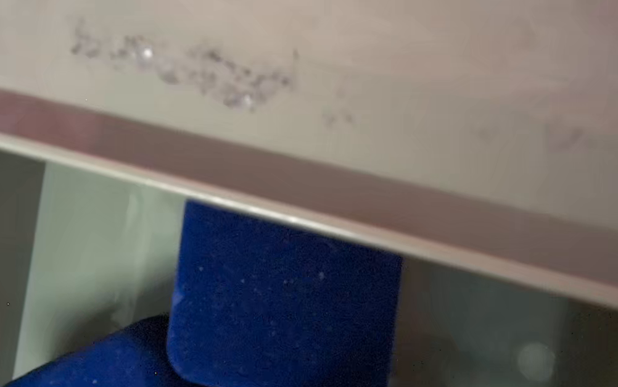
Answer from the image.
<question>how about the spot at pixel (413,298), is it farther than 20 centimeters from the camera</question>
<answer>no</answer>
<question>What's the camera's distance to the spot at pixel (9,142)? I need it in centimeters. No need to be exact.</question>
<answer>7</answer>
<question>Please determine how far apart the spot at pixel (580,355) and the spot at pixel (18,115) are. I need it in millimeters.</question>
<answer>145</answer>
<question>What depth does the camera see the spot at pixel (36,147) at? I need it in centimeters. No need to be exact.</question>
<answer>7</answer>
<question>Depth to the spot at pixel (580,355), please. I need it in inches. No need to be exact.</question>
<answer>4</answer>
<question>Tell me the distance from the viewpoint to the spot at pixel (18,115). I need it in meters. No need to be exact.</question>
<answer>0.08</answer>
